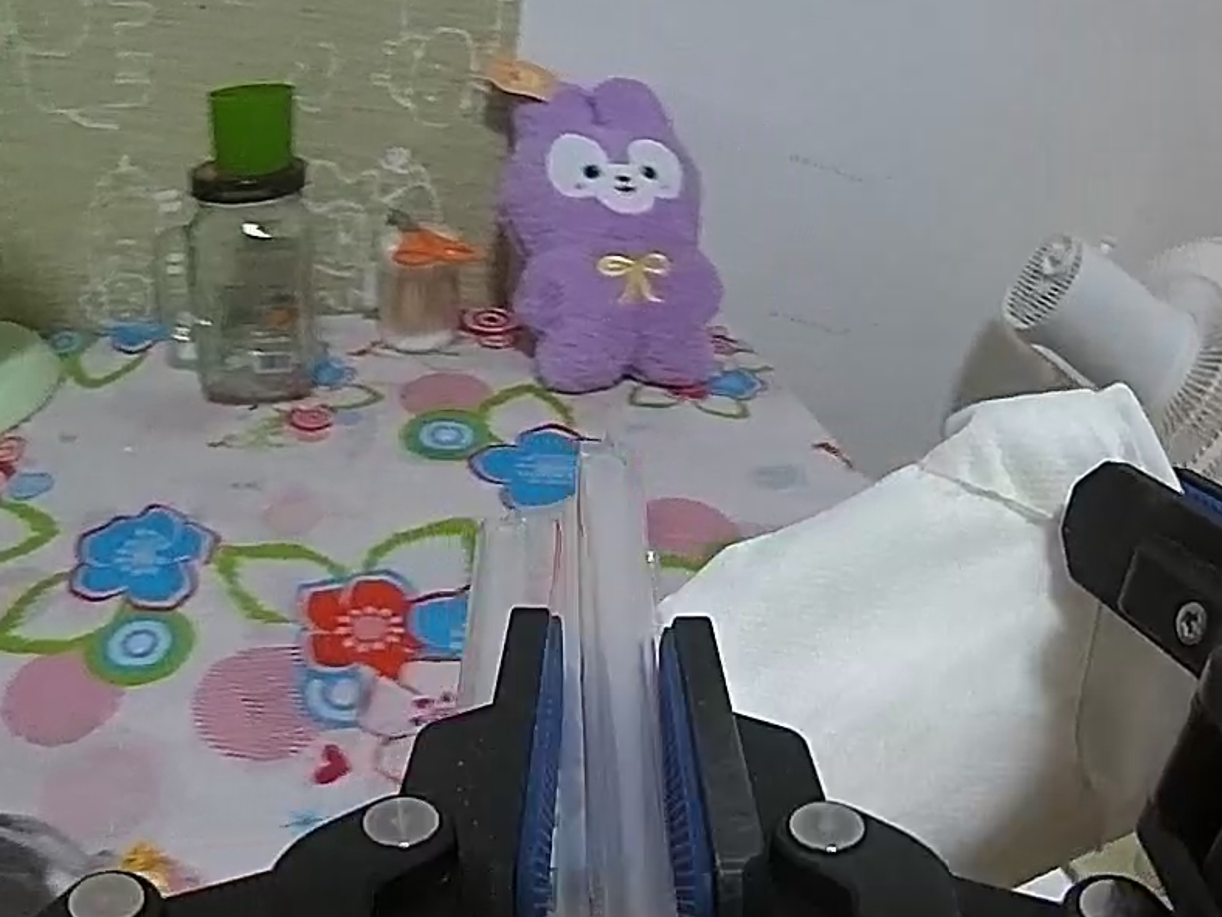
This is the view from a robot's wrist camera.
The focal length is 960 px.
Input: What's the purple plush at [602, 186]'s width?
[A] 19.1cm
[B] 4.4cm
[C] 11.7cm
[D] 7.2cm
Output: [C]
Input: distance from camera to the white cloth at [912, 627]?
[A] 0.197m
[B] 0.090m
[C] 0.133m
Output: [C]
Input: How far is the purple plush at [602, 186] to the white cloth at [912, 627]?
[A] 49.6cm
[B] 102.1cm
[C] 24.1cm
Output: [A]
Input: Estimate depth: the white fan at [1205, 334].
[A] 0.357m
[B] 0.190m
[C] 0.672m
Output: [C]
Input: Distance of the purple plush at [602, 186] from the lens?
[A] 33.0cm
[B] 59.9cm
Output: [B]
